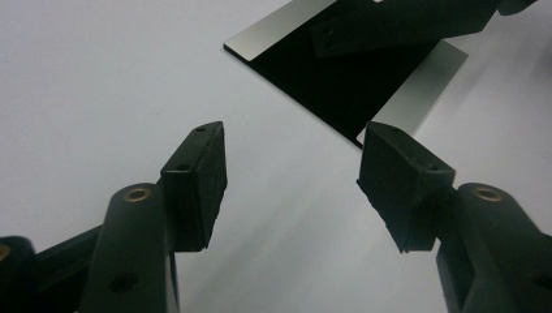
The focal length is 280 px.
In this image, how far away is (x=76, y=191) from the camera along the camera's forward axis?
6.36 inches

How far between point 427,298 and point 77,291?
0.546 ft

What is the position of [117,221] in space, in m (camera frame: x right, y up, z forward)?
(-0.037, -0.015, 0.066)

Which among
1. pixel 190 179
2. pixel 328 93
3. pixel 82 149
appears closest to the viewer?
pixel 190 179

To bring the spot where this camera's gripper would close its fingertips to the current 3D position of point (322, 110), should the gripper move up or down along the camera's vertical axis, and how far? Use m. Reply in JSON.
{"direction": "up", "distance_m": 0.030}

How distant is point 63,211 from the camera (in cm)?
15.5

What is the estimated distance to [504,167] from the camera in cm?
20.8

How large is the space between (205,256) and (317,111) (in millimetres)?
125

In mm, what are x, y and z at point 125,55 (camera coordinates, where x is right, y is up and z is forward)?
(-116, 78, 217)

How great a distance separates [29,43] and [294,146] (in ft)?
0.701

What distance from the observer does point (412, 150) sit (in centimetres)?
8.7

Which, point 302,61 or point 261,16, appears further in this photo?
point 261,16

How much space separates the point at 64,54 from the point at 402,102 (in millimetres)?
264

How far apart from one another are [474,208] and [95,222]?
0.565ft

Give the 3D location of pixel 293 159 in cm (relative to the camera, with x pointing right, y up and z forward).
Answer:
(1.2, -0.2, 18.9)

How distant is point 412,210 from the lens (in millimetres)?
81

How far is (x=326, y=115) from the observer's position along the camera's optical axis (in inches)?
8.23

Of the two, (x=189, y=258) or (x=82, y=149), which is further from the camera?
(x=82, y=149)

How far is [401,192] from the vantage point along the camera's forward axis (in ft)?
0.280

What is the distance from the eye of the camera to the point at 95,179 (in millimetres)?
167

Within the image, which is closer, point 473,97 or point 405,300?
point 405,300

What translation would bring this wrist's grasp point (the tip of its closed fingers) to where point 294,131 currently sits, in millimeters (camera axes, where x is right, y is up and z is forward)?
(9, 14, 93)

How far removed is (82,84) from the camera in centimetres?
19.9

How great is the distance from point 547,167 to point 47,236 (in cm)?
33.5

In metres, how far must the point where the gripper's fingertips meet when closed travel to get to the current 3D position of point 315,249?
0.081

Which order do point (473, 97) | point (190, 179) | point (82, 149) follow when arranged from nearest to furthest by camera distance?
1. point (190, 179)
2. point (82, 149)
3. point (473, 97)

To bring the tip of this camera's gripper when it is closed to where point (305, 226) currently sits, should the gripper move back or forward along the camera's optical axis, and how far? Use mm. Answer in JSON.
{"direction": "forward", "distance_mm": 60}
